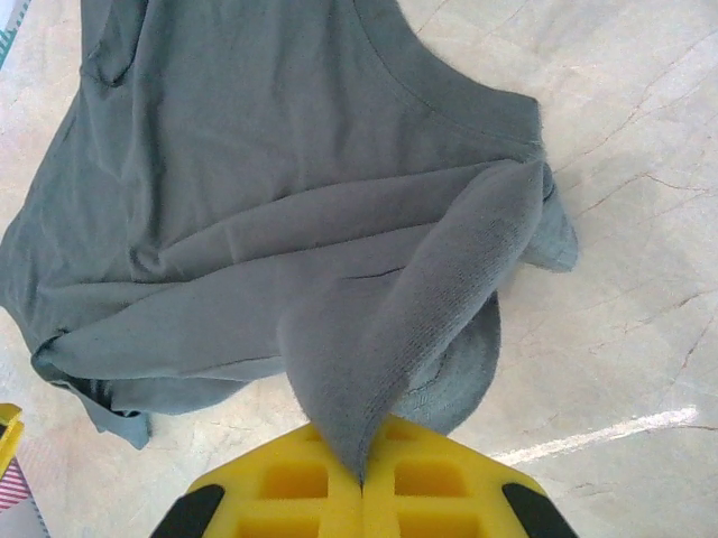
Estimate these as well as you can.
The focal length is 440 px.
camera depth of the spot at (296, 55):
30.0 centimeters
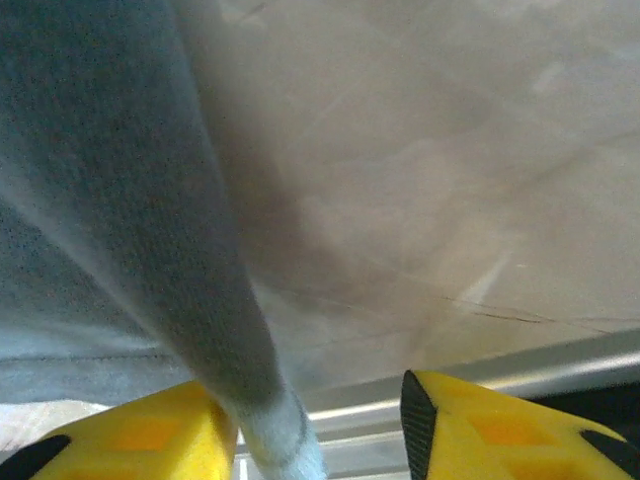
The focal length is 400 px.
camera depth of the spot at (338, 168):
6.1 centimeters
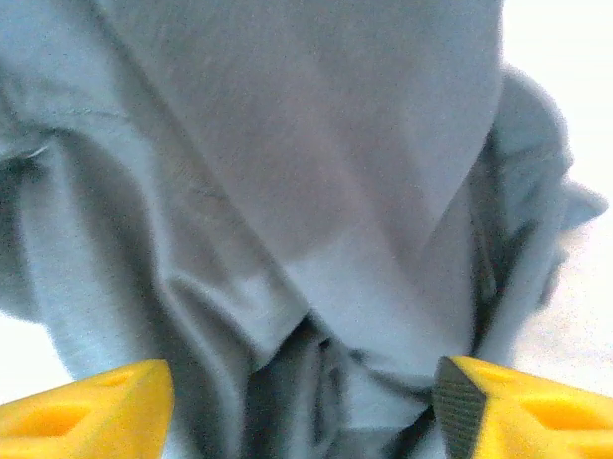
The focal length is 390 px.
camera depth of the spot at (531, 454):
5.9 centimeters
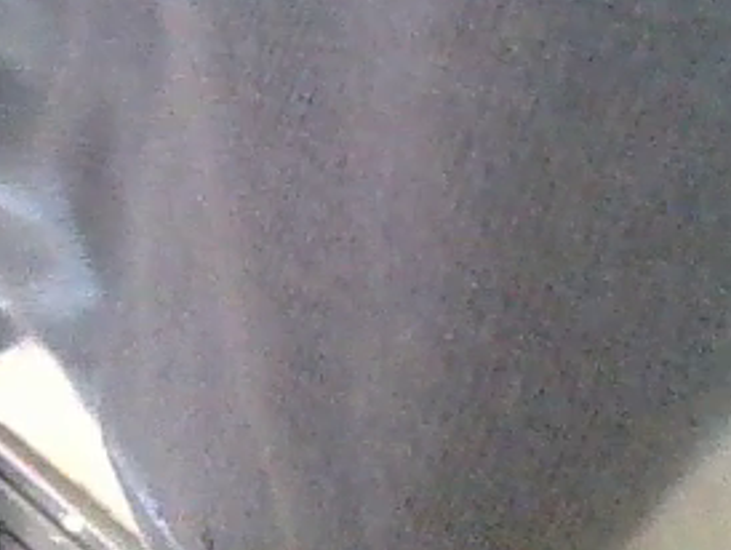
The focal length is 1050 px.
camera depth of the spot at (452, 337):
9.4 centimeters
